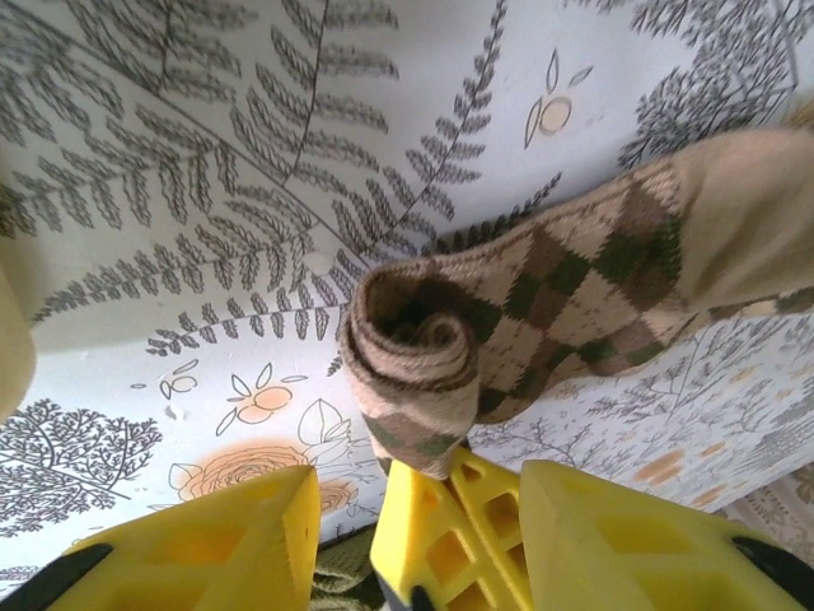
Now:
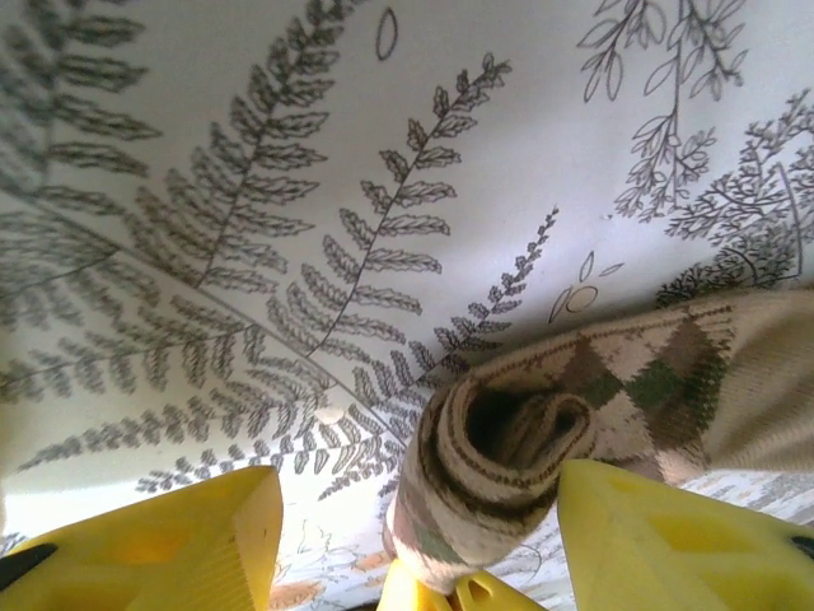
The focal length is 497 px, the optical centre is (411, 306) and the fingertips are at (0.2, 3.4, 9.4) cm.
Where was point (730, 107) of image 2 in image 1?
out of view
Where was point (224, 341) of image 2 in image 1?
[197, 164]
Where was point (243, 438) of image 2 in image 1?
[239, 290]
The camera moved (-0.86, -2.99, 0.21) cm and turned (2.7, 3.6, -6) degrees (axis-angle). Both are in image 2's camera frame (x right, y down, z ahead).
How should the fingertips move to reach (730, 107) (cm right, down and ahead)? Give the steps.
Same point in image 1: out of view, so can't triangulate
Depth ~ 7.8 cm
Right of the camera = (x - centre x) * depth / focal length = (730 - 411) * 7.8 / 497 = 5.0 cm
Down from the camera = (y - centre y) * depth / focal length = (107 - 306) * 7.8 / 497 = -3.1 cm
From the fingertips = (right, down, depth) - fingertips = (5.0, -3.1, 7.8) - (0.2, 3.4, 9.4) = (4.8, -6.5, -1.6) cm
Between the fingers? no
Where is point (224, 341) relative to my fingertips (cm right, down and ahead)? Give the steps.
Same point in image 1: (197, 164)
Lens distortion: small
Without the rotation = (197, 164) rotated by (-2.7, -3.6, 6) degrees = (177, 162)
Disparity in y = 162 - 341 = -179 px
Pixels from centre = 162 - 306 = -144 px
Depth = (focal length * move down - pixels from centre * move ahead) / disparity = (497 * (-2.99) - (-144) * 0.21) / (-179) = (-1486.03 - (-30.24)) / (-179) = -1455.79 / (-179) = 8.1 cm
Right of the camera = (x - centre x) * depth / focal length = (224 - 411) * 8.1 / 497 = -3.0 cm
Down from the camera = (y - centre y) * depth / focal length = (341 - 306) * 8.1 / 497 = 0.6 cm
From the fingertips = (right, down, depth) - fingertips = (-3.0, 0.6, 8.1) - (0.2, 3.4, 9.4) = (-3.2, -2.8, -1.3) cm
Between the fingers? no
